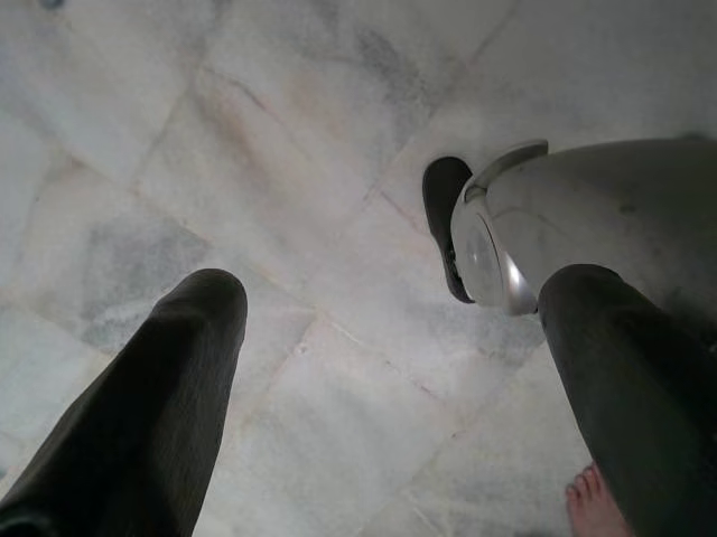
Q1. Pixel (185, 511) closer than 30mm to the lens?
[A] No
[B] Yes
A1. [A]

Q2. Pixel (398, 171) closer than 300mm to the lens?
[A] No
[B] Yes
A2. [A]

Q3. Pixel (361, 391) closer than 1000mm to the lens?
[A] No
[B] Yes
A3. [B]

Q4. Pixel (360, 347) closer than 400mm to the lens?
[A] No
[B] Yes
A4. [A]

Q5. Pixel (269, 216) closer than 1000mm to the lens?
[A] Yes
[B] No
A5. [A]

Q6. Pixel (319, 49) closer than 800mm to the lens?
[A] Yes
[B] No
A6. [A]

